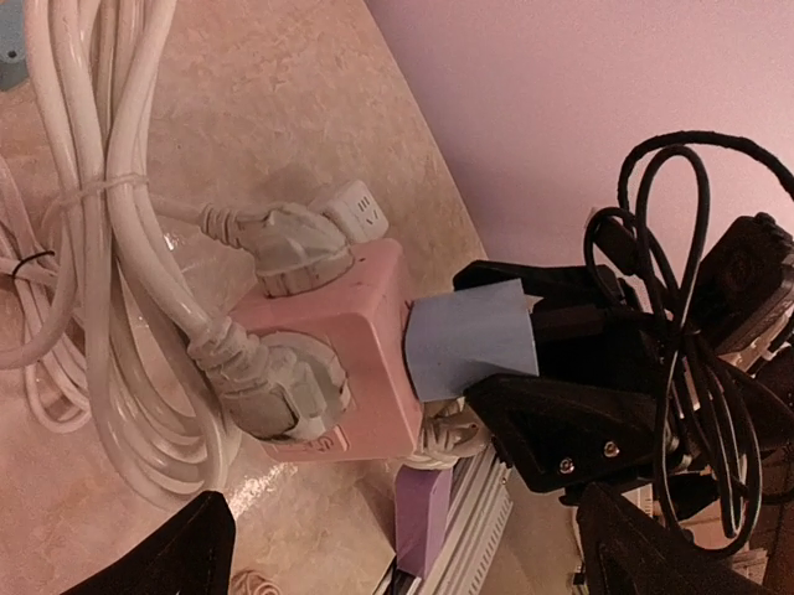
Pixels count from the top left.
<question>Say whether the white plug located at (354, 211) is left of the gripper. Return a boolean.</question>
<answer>true</answer>
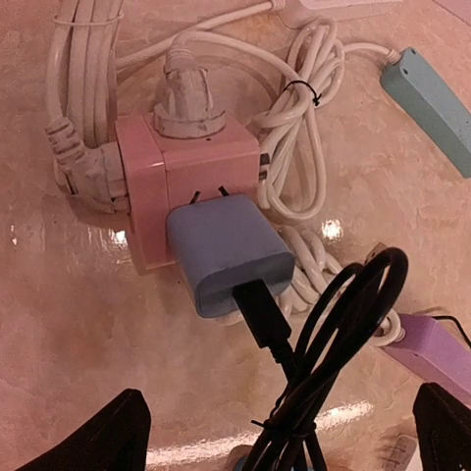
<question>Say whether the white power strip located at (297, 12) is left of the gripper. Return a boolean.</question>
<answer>false</answer>
